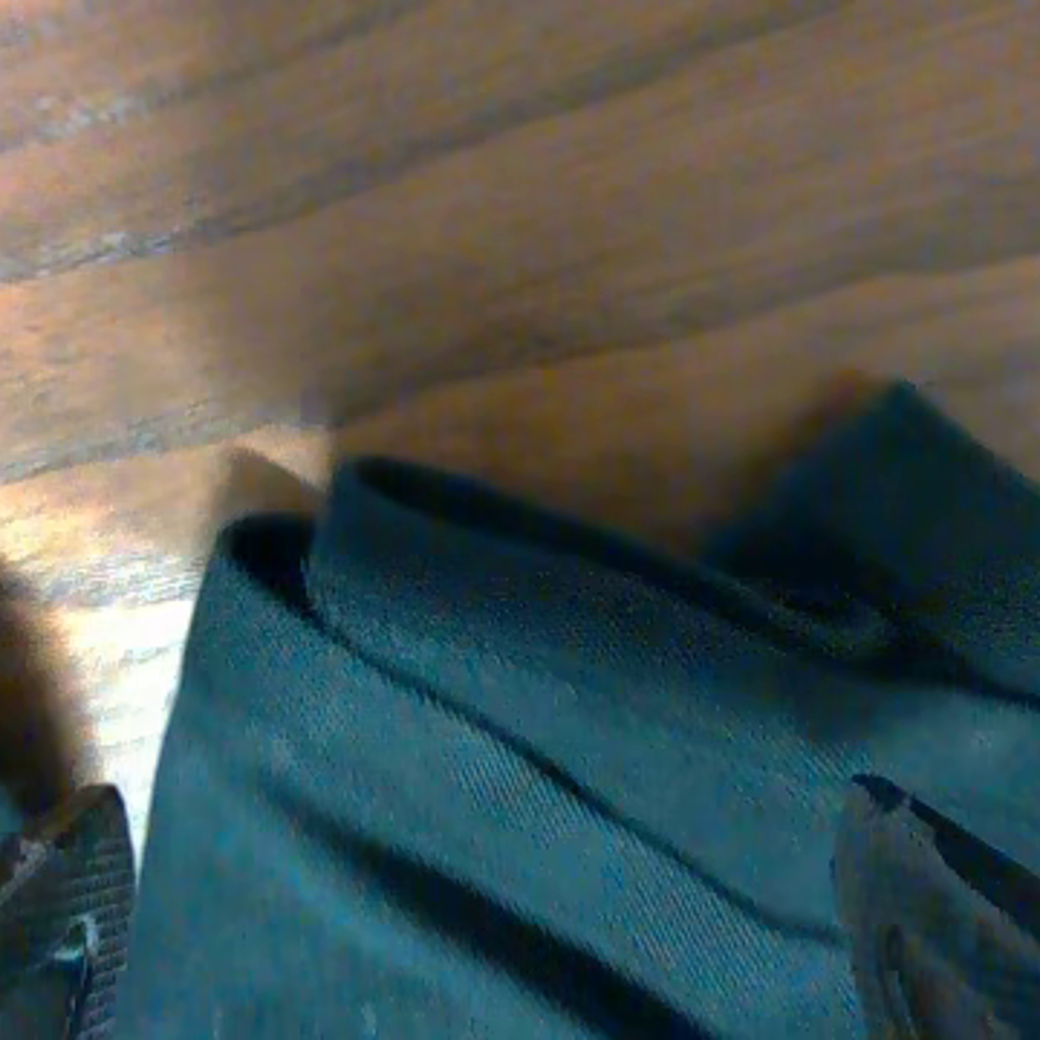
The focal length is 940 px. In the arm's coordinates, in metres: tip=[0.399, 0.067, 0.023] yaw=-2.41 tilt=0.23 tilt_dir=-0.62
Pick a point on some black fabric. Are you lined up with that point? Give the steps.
Black fabric: at (527, 726)
Spot straight below the gripper: (489, 727)
Gap right in the image ≈ 0.005 m
Gap up in the image ≈ 0.001 m
Image right, in the arm's axes = (cos(yaw), sin(yaw)) = (cos(-2.41), sin(-2.41)) = (-0.744, -0.668)
Image up, in the arm's axes = (-sin(yaw), cos(yaw)) = (0.668, -0.744)
Move = gap right · image right + gap up · image up = 0.005 · (-0.744, -0.668) + 0.001 · (0.668, -0.744) = (-0.003, -0.004) m
New position = tip + move = (0.399, 0.067) + (-0.003, -0.004) = (0.396, 0.063) m
Length of the move = √((-0.003)² + (-0.004)²) = 0.005 m
Lined up (within 0.02 m)? 0.005 < 0.02, so yes
